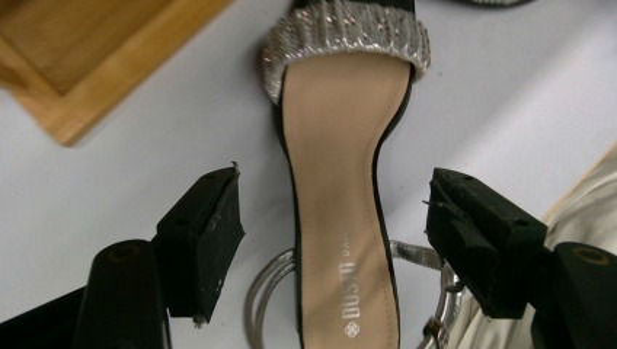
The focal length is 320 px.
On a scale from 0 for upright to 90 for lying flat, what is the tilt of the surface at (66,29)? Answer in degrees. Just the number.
89
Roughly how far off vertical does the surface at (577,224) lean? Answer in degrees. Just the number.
85
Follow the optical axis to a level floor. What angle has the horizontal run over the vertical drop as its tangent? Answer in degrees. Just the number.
5
